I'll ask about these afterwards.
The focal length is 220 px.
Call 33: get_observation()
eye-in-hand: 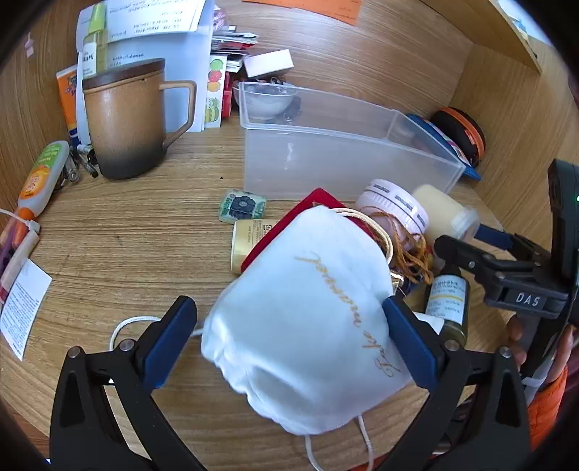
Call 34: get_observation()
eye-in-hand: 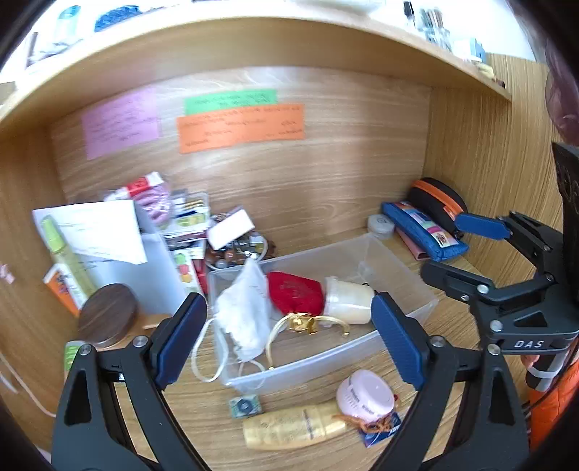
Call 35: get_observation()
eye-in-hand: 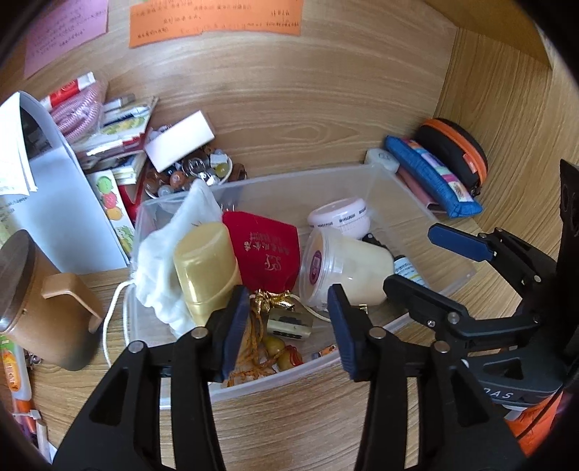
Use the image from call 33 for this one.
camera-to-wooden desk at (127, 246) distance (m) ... 0.137
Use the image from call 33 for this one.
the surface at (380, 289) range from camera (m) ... 0.104
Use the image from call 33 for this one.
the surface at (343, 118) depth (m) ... 0.296
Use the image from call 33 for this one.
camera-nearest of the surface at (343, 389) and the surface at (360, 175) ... surface at (343, 389)
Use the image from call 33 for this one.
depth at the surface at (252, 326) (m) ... 0.086
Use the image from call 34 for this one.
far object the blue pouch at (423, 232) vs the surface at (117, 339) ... blue pouch at (423, 232)
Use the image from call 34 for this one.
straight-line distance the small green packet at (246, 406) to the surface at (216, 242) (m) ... 0.235
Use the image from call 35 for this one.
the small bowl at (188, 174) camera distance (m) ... 0.214
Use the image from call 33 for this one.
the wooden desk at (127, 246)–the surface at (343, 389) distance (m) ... 0.169
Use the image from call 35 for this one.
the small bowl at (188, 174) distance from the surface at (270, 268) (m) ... 0.136
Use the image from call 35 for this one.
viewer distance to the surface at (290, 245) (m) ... 0.192
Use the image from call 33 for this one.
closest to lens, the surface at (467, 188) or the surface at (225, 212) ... surface at (225, 212)
